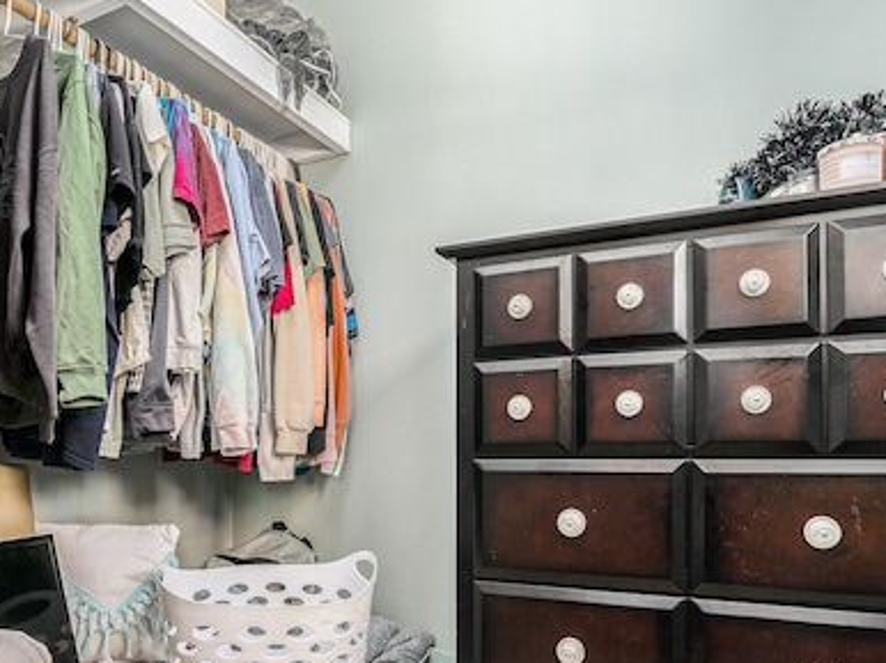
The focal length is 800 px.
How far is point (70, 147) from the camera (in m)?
1.47
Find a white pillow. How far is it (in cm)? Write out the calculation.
Pixel: (115, 586)
Endpoints: (99, 524), (131, 659)
Span in pixels = sqrt((131 - 99)^2 + (659 - 524)^2) = 139 px
Actual span ≈ 30.9 cm
Distance = focal length * actual span / span in pixels = 800 * 30.9 / 139 = 177.8 cm
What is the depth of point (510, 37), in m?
2.17
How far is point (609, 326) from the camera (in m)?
1.50
